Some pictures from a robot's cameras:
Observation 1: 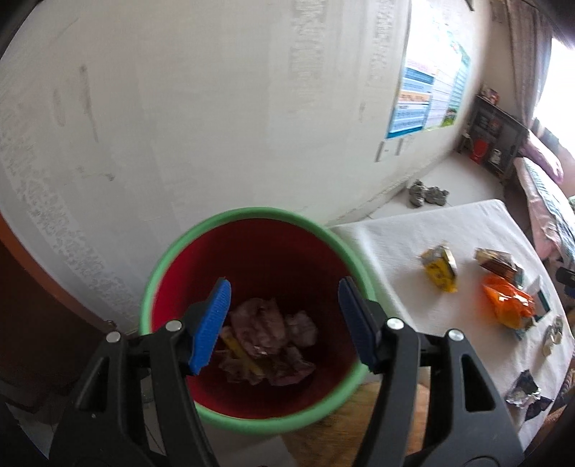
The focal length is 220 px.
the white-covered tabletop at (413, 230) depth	31 centimetres
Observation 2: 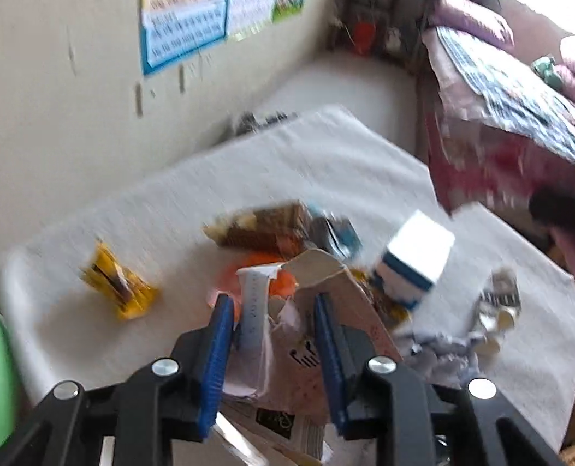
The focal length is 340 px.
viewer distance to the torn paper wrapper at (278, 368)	11 centimetres
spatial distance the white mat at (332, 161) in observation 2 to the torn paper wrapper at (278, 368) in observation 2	36 centimetres
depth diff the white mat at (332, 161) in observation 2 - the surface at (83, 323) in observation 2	20 centimetres
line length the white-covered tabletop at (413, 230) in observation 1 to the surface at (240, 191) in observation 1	34 centimetres
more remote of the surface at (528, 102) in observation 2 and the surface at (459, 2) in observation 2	The surface at (459, 2) in observation 2
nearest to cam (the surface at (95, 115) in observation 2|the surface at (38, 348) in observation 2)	The surface at (38, 348) in observation 2
